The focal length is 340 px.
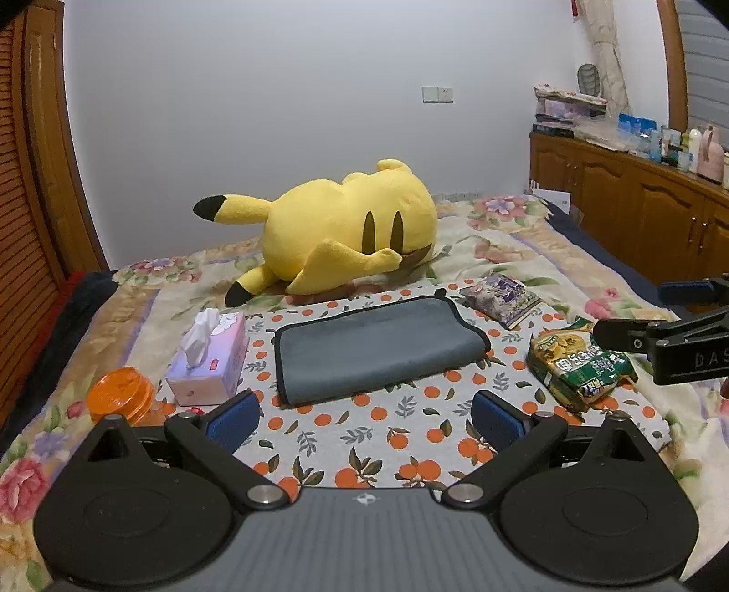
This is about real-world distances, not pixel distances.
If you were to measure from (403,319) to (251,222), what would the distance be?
0.379 metres

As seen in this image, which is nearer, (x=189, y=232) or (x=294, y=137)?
(x=294, y=137)

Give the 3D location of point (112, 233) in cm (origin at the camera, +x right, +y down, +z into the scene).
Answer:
(-144.3, -46.4, 147.9)

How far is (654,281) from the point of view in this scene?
1033mm

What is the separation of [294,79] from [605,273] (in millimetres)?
1533

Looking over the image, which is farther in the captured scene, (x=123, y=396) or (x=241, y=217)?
(x=241, y=217)

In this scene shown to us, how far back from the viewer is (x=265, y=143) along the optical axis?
4.795 feet

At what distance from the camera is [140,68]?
41.44 inches

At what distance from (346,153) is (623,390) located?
62.35 inches

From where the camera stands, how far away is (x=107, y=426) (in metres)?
0.073

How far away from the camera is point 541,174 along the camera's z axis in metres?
1.684

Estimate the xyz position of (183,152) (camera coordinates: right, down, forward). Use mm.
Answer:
(-923, -819, 1378)

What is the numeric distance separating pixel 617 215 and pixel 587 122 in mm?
534

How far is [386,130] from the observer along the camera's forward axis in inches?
60.70

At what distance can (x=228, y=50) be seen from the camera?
3.777 ft

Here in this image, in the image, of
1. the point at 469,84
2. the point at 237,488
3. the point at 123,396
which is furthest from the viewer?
the point at 469,84

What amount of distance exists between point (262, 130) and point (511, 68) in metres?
1.416

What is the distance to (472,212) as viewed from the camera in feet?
3.357

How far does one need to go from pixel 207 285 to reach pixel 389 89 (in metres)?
1.336

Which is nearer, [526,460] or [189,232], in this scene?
[526,460]

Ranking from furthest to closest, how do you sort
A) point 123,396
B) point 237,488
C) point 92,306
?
point 92,306
point 123,396
point 237,488

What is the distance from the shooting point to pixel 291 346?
1.698 ft

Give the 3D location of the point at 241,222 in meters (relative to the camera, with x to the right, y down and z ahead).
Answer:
(-0.261, -0.194, 0.652)
